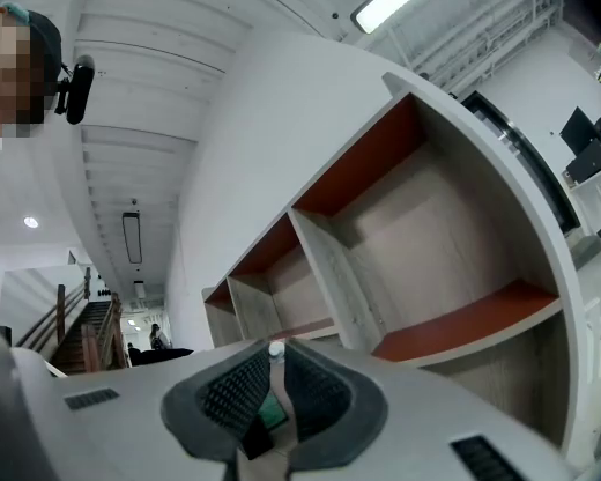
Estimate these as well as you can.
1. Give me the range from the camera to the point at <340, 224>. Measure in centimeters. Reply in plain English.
38.4 centimeters from the camera.
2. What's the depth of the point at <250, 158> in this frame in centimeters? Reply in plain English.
Estimated at 66.5 centimeters.
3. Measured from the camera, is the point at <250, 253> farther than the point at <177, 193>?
no
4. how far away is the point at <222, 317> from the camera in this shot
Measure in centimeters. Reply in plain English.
Maybe 66.8 centimeters.
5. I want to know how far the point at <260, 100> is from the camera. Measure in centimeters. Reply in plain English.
It's roughly 64.0 centimeters from the lens.
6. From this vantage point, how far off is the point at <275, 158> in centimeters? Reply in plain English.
Around 55.0 centimeters.
